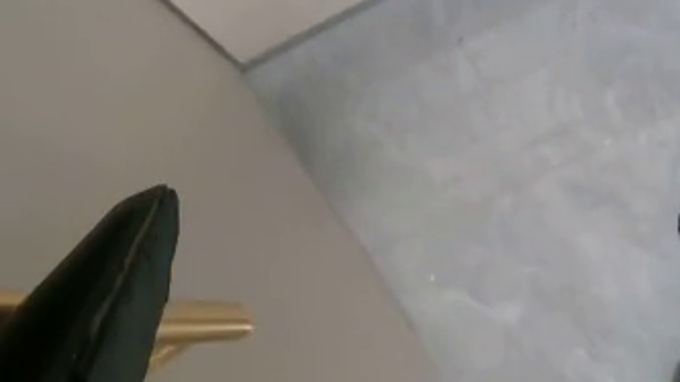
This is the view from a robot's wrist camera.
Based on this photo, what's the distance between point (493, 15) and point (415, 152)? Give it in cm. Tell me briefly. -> Somewhere around 18.4cm.
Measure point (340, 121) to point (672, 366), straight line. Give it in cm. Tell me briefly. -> Just about 47.0cm.
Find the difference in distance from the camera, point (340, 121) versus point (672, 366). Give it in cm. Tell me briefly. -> About 13.3cm further away.
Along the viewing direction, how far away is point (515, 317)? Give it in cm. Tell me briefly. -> 72.4cm, roughly.
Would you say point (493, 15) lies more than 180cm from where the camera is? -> no
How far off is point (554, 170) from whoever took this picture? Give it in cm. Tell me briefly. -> Depth: 74.1cm.
